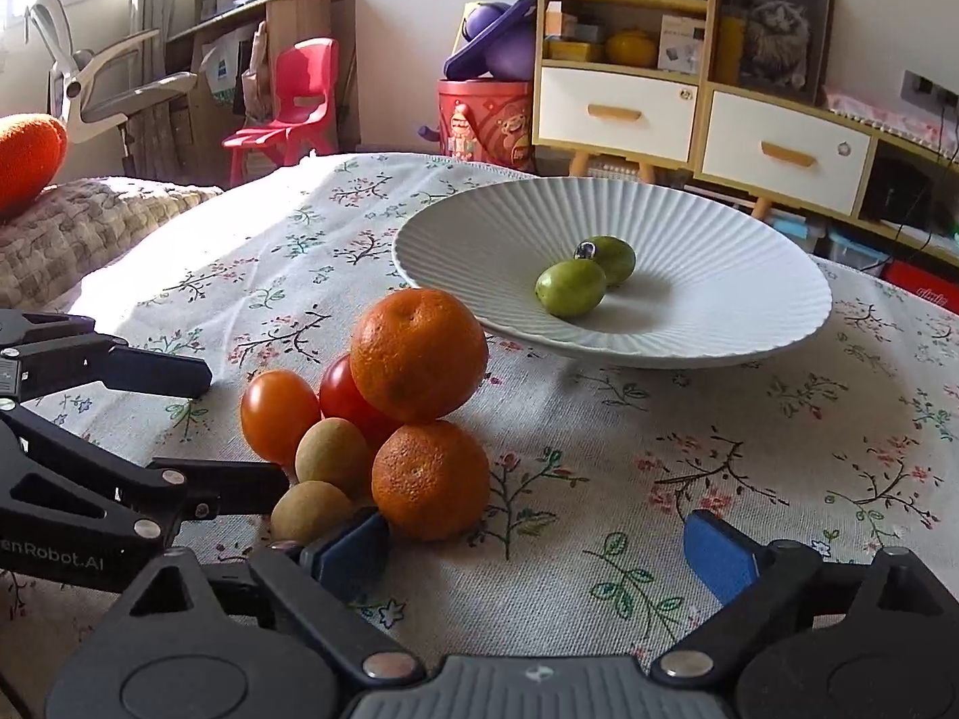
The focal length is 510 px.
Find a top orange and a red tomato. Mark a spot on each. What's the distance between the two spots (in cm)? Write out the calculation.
Top orange: at (418, 348), depth ≈ 13.4 cm
Red tomato: at (279, 406), depth ≈ 15.6 cm
Gap across the image ≈ 5.8 cm
Depth gap = 15.6 - 13.4 = 2.2 cm
Distance = sqrt(gap across the image^2 + depth gap^2) = sqrt(5.8^2 + 2.2^2) = 6.2 cm
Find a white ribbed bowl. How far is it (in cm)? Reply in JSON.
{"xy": [719, 290], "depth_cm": 24.3}
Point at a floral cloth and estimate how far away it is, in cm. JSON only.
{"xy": [911, 427], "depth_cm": 20.2}
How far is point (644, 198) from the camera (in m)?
0.30
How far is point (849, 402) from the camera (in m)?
0.21
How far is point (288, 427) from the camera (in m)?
0.15
